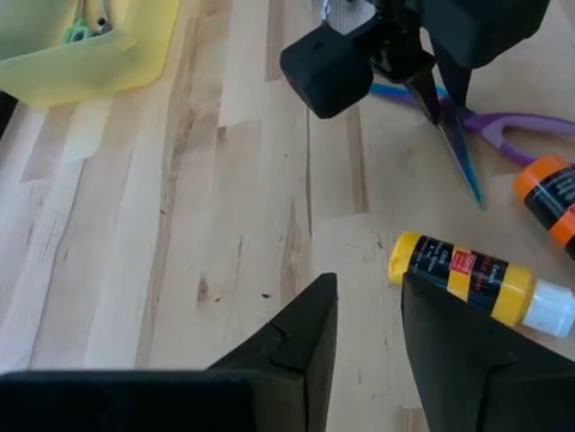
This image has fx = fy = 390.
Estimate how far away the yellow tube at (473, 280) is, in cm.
19.8
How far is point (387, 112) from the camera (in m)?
0.315
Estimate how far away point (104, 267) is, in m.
0.313
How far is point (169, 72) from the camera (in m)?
0.409
